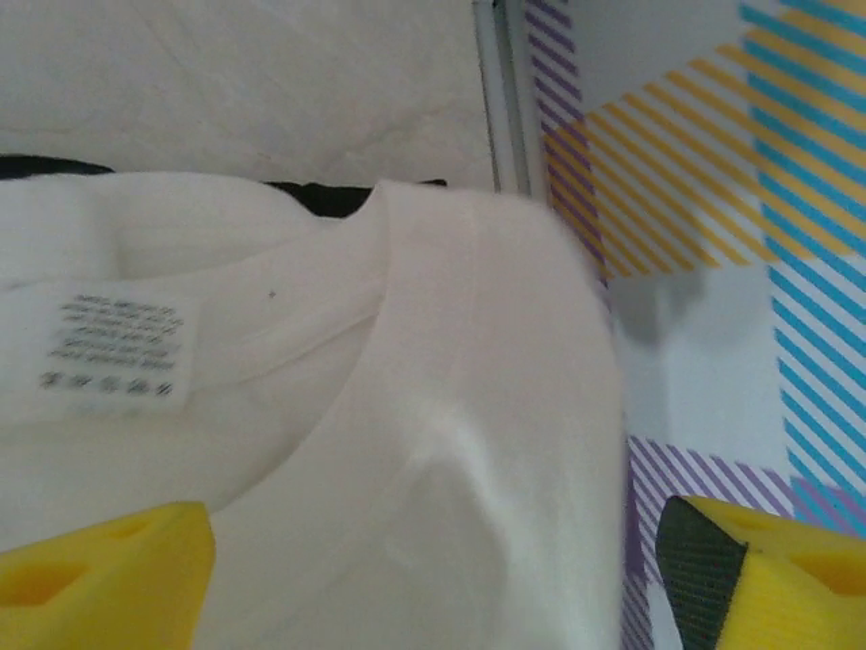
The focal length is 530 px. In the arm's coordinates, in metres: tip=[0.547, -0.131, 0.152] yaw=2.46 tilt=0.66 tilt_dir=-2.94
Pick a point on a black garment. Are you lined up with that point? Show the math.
Black garment: at (325, 197)
Where the gripper would land, going straight down: (320, 448)
Error right in the image ~ 0.008 m
Error up in the image ~ 0.087 m
Image right, in the arm's axes = (cos(yaw), sin(yaw)) = (cos(2.46), sin(2.46)) = (-0.777, 0.630)
Image up, in the arm's axes = (-sin(yaw), cos(yaw)) = (-0.630, -0.777)
Move = error right * image right + error up * image up = 0.008 * (-0.777, 0.630) + 0.087 * (-0.630, -0.777) = (-0.061, -0.063) m
New position = tip + move = (0.547, -0.131) + (-0.061, -0.063) = (0.486, -0.194) m
Distance to move = sqrt((-0.061)**2 + (-0.063)**2) = 0.088 m
Lined up (within 0.02 m)? 0.088 >= 0.02, so no
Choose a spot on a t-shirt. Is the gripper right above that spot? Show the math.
T-shirt: at (445, 406)
Where the gripper would land, going straight down: (320, 448)
Error right in the image ~ 0.044 m
Error up in the image ~ 0.011 m
Image right, in the arm's axes = (cos(yaw), sin(yaw)) = (cos(2.46), sin(2.46)) = (-0.777, 0.630)
Image up, in the arm's axes = (-sin(yaw), cos(yaw)) = (-0.630, -0.777)
Move = error right * image right + error up * image up = 0.044 * (-0.777, 0.630) + 0.011 * (-0.630, -0.777) = (-0.041, 0.019) m
New position = tip + move = (0.547, -0.131) + (-0.041, 0.019) = (0.506, -0.112) m
Distance to move = sqrt((-0.041)**2 + 0.019**2) = 0.045 m
Lined up (within 0.02 m)? 0.045 >= 0.02, so no
